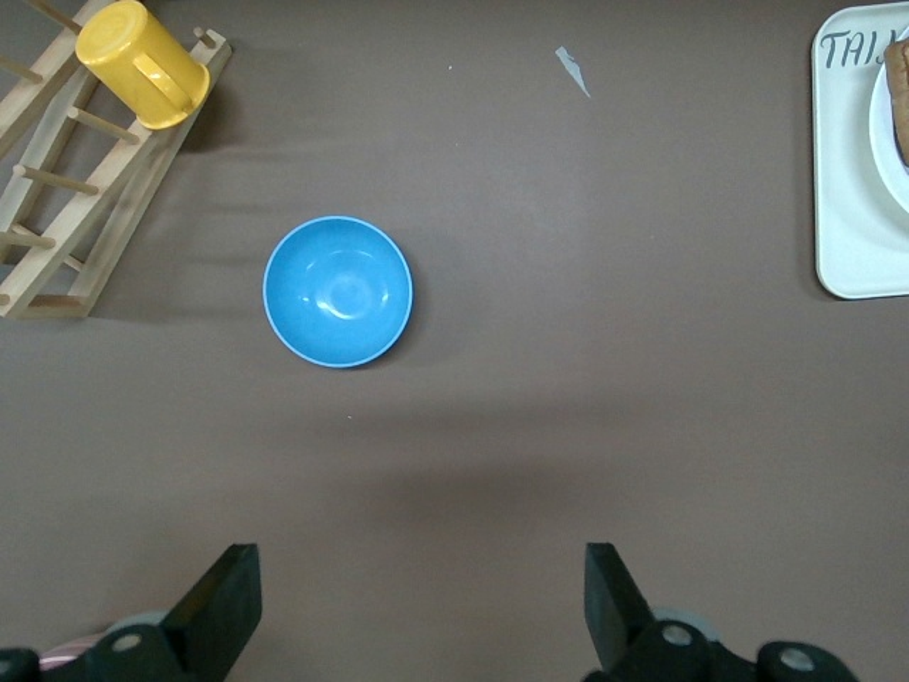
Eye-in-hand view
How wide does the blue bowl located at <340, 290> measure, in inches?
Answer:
About 5.4 inches
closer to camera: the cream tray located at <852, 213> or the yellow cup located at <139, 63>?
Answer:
The yellow cup
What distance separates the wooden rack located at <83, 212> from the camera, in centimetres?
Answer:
About 48.8 centimetres
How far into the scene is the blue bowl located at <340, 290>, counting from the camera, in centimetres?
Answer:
About 53.6 centimetres
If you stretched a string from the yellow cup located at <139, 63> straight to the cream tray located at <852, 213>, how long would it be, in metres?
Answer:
About 0.644 metres
